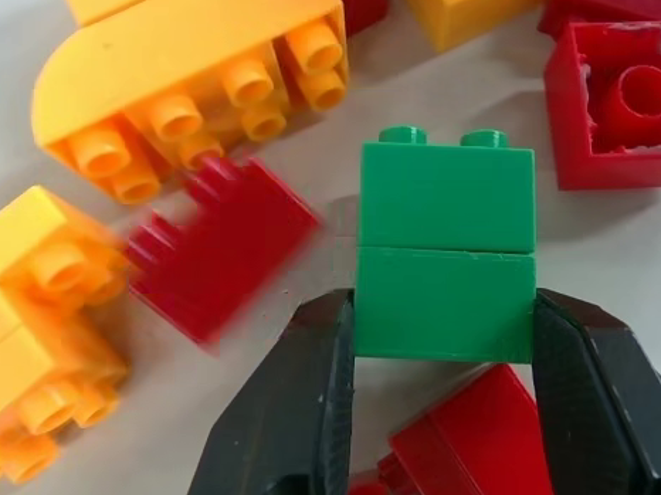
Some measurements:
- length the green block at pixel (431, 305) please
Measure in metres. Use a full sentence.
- The actual length of the green block at pixel (431, 305) is close to 0.030 m.
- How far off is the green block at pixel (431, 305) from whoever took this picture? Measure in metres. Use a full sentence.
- The green block at pixel (431, 305) appears at a camera distance of 0.096 m.
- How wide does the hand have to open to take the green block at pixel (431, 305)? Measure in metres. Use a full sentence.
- The green block at pixel (431, 305) has a width of 0.018 m.
